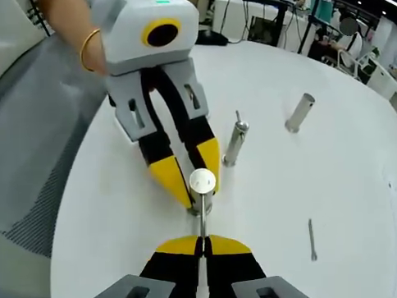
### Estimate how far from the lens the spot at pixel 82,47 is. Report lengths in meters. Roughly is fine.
It's 0.14 m away.

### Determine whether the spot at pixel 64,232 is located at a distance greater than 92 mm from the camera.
yes

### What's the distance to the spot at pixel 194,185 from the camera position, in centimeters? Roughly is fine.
12 cm or so.

